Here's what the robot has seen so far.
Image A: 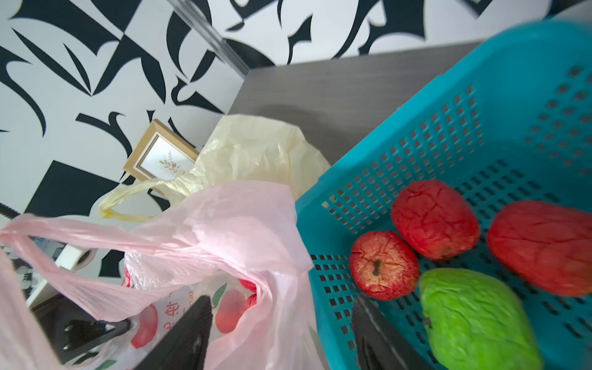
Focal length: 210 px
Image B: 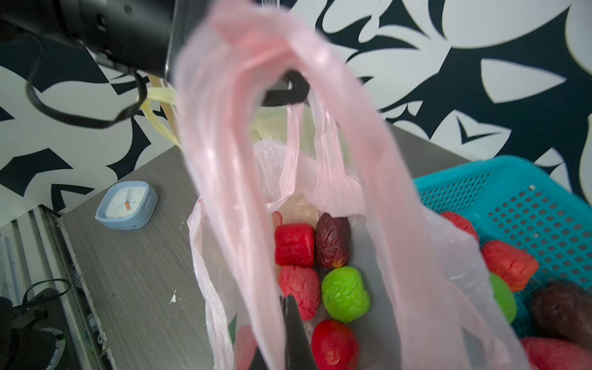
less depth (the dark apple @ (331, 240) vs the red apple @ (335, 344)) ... the red apple
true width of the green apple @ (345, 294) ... 0.054 m
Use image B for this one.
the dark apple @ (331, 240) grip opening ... 0.048 m
